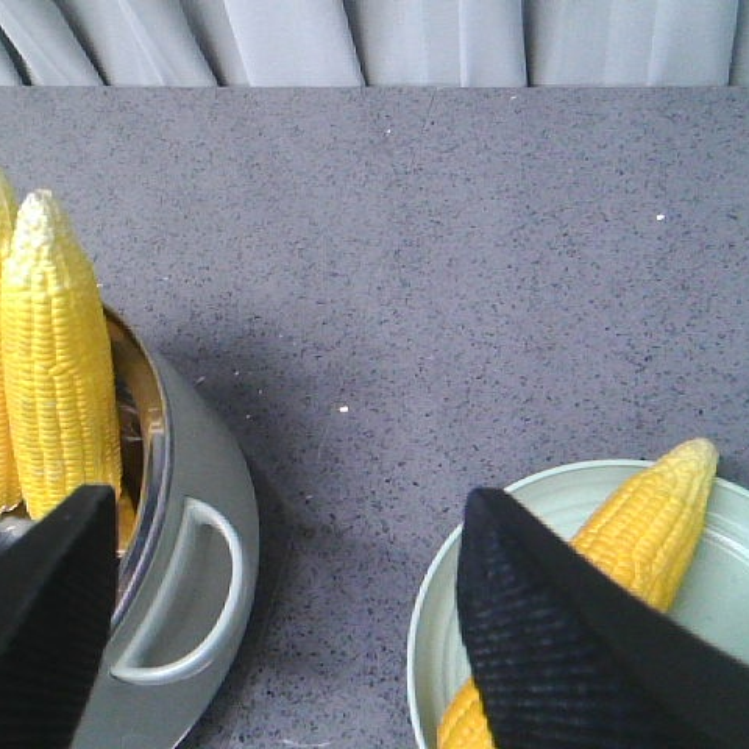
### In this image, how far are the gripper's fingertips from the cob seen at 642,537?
25.7 cm away.

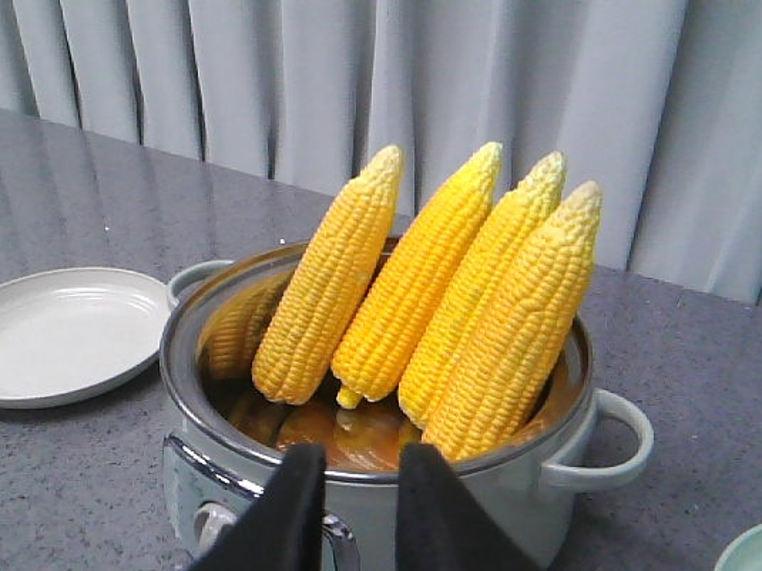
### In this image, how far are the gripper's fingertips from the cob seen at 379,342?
32.1 cm away.

